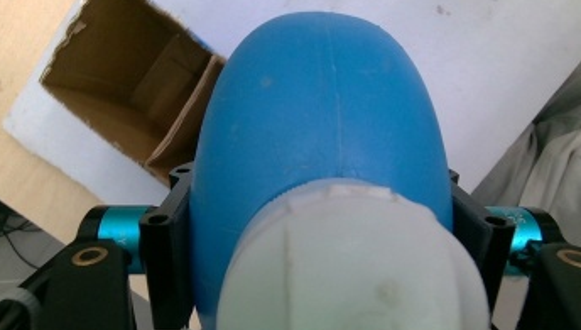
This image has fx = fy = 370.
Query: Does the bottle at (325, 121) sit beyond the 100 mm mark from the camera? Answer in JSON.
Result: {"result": false}
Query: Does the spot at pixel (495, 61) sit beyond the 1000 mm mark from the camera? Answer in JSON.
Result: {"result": false}
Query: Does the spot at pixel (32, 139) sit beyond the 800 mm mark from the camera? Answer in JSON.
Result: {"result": false}
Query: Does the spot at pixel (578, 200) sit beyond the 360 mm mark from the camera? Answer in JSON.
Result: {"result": true}
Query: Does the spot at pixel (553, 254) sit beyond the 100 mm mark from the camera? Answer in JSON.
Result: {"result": false}
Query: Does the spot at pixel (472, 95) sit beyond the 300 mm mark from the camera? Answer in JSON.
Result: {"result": true}
